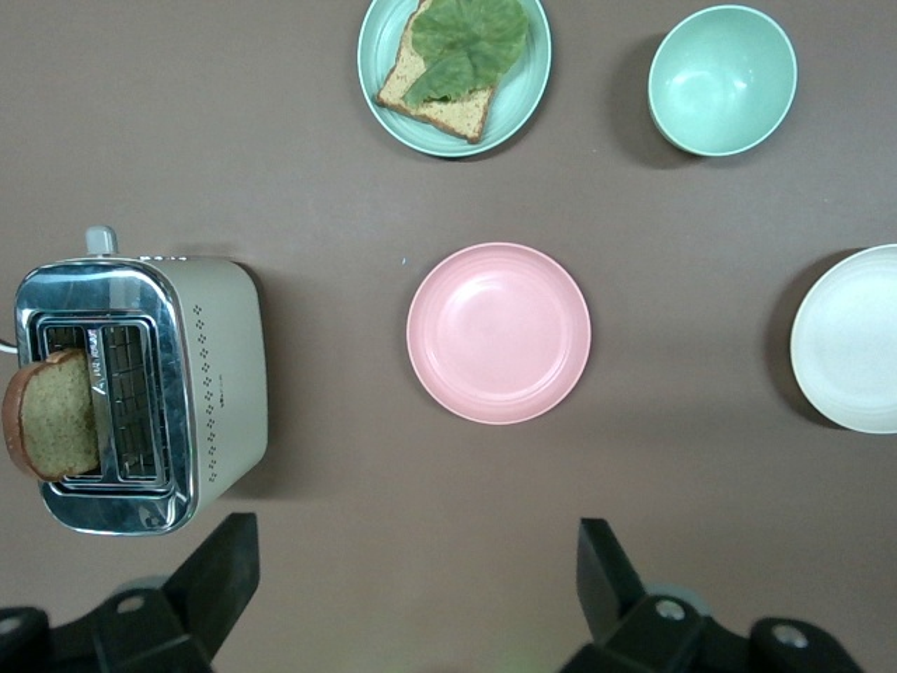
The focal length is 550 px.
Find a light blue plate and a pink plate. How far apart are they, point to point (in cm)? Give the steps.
Light blue plate: at (522, 87), depth ≈ 56.2 cm
Pink plate: at (499, 328), depth ≈ 60.9 cm
Difference across the image ≈ 25.0 cm
Depth difference = 60.9 − 56.2 = 4.7 cm
Total distance = √(difference across the image² + depth difference²) = √(25.0² + 4.7²) = 25.4 cm
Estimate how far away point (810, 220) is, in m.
0.566
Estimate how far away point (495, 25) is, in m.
0.539
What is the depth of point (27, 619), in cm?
9.9
